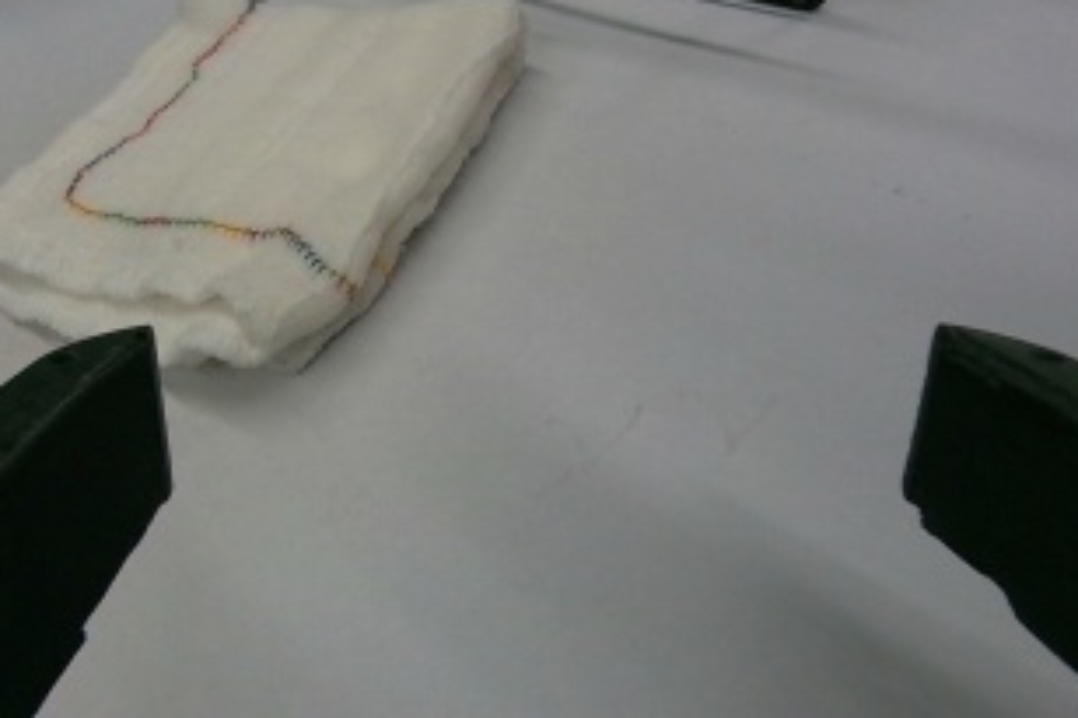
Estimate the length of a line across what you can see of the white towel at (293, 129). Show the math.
Real size ≈ 13.7 cm
Edge pixels: (77, 334), (426, 5)
Size in the image = √((426 - 77)² + (334 - 5)²) = 480 px
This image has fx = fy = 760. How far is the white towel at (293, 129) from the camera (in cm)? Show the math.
Distance from the camera = focal length × real size / size in the image = 760 × 13.7 / 480 = 21.7 cm
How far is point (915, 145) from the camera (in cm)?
17.8
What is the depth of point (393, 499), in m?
0.152
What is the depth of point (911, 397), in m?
0.139
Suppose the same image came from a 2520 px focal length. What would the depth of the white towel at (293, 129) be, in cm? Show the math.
Distance from the camera = focal length × real size / size in the image = 2520 × 13.7 / 480 = 71.9 cm
